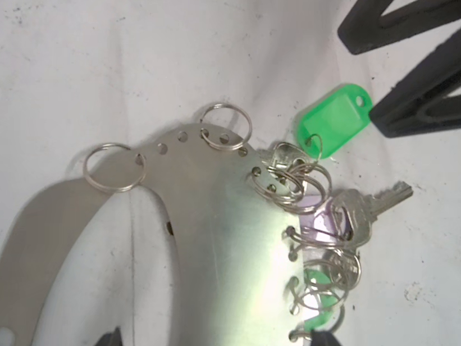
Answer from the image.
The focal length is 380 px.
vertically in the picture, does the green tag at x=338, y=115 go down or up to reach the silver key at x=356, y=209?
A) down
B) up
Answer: A
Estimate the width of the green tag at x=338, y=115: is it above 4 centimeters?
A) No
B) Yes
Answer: A
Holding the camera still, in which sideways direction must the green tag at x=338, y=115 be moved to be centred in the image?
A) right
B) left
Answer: B
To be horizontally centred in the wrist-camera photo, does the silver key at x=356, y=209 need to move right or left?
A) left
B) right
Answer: A
